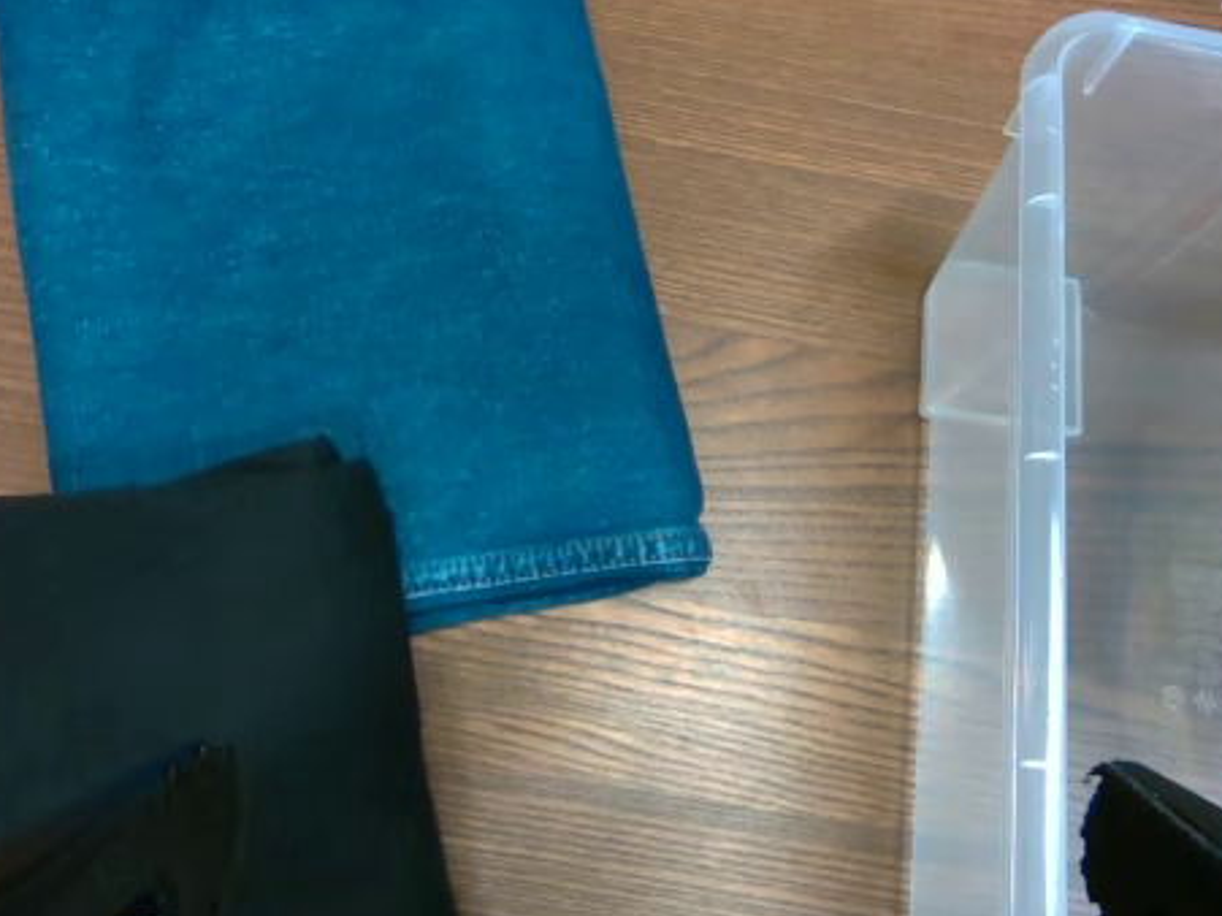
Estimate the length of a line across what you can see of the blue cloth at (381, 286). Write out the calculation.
Actual span ≈ 22.1 cm
Endpoints: (35, 334), (639, 251)
Apparent span = sqrt((639 - 35)^2 + (334 - 251)^2) = 610 px
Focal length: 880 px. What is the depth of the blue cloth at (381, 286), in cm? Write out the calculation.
Distance from the camera = focal length * actual span / apparent span = 880 * 22.1 / 610 = 31.9 cm
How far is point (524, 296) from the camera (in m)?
0.321
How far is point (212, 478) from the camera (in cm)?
26.3
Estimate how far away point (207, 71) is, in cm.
33.1
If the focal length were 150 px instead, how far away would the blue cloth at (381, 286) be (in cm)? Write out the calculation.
Distance from the camera = focal length * actual span / apparent span = 150 * 22.1 / 610 = 5.4 cm
